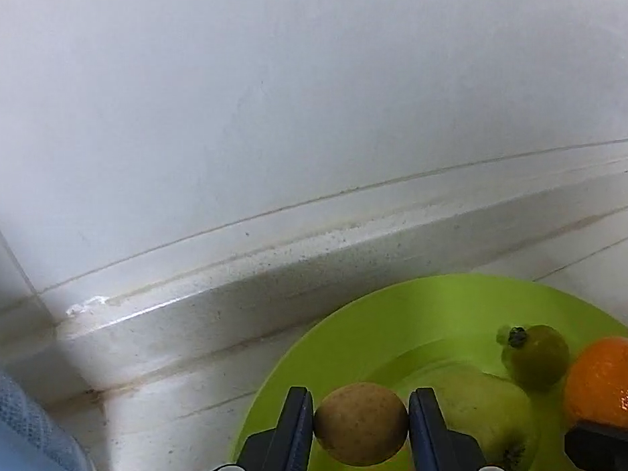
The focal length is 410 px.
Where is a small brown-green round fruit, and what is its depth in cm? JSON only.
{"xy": [363, 421], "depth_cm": 11.4}
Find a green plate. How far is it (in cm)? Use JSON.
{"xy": [407, 331], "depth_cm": 19.8}
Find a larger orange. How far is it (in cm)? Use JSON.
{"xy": [616, 382], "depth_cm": 11.8}
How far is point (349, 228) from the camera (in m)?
0.202
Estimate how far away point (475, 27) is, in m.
0.155
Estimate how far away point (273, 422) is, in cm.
15.9
